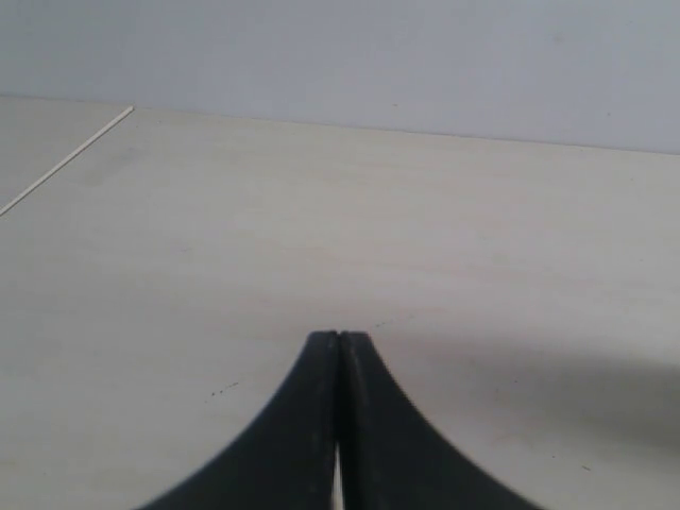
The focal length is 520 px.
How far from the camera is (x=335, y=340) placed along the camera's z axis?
4.35 inches

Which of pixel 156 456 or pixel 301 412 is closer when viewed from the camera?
pixel 301 412

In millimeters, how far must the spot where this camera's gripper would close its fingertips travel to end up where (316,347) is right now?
17

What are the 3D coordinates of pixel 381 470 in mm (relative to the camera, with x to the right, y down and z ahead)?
(6, 30, 67)

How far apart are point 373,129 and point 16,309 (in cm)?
44.4

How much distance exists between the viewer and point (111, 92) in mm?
692

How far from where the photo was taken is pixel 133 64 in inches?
26.13

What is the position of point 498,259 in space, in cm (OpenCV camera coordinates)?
(13.9, 2.5, 45.2)

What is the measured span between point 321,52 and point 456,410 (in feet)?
1.479

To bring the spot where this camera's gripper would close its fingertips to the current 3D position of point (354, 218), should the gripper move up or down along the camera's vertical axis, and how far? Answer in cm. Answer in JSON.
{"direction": "up", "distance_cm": 4.4}

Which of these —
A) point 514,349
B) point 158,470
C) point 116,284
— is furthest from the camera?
point 116,284

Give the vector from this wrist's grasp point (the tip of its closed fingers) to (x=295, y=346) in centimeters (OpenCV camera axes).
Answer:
(-3.1, 4.8, 24.2)

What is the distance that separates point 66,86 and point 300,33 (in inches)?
12.86

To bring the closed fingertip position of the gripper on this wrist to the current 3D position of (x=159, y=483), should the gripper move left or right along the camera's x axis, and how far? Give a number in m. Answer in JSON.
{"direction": "left", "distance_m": 0.096}

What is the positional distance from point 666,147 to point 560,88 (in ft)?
0.506

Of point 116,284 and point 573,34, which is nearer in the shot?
point 116,284

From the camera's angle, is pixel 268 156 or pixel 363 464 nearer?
pixel 363 464

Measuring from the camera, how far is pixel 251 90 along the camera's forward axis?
26.14 inches

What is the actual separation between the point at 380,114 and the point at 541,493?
47.9cm

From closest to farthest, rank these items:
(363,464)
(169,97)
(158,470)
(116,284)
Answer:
(363,464), (158,470), (116,284), (169,97)

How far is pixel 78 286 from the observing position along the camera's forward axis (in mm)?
405

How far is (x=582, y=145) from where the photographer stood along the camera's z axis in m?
0.651

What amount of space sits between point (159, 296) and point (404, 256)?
0.660ft

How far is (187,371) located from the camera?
1.120ft

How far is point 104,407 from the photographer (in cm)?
31.7

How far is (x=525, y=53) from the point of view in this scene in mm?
598

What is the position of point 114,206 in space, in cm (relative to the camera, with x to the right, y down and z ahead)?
(-21.3, -2.3, 50.1)
